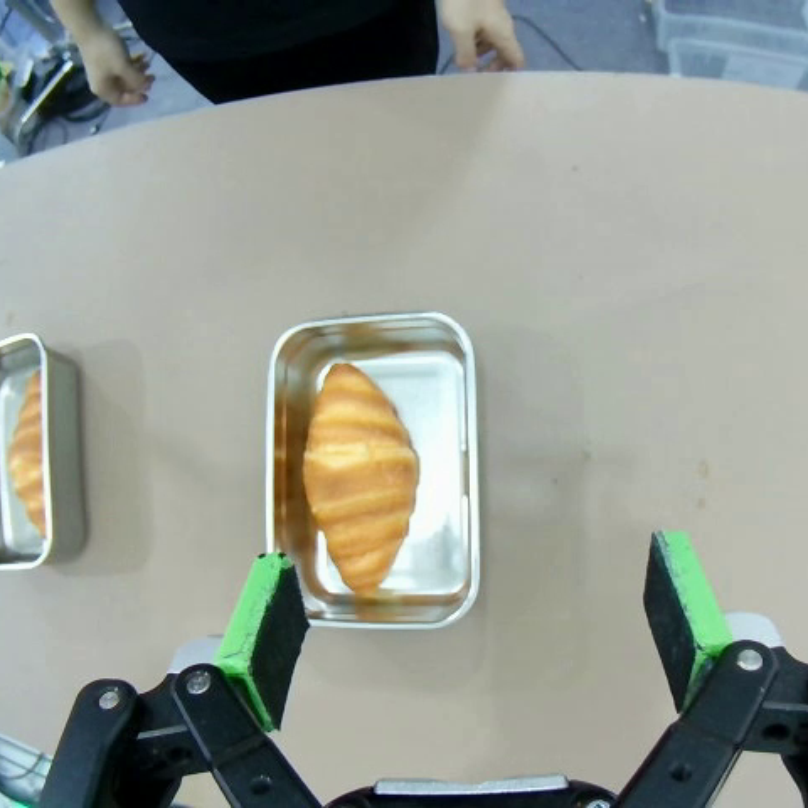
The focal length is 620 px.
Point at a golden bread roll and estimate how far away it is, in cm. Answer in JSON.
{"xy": [359, 462], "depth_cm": 35.7}
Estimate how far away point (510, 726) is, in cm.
37.1
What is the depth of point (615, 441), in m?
0.388
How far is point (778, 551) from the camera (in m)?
0.365
